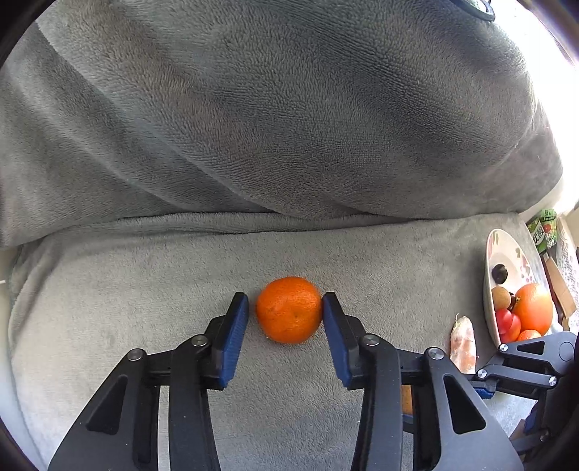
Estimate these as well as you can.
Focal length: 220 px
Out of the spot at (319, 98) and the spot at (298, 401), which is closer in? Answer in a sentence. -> Between the spot at (319, 98) and the spot at (298, 401), the one that comes first in depth is the spot at (319, 98).
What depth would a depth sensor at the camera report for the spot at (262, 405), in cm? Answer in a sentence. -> The camera's distance to the spot at (262, 405) comes out to 9.6 cm.
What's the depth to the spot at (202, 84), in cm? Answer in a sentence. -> From where the picture was taken, the spot at (202, 84) is about 6.0 cm away.
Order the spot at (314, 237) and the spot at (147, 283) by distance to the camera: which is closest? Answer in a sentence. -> Between the spot at (314, 237) and the spot at (147, 283), the one closer to the camera is the spot at (147, 283).
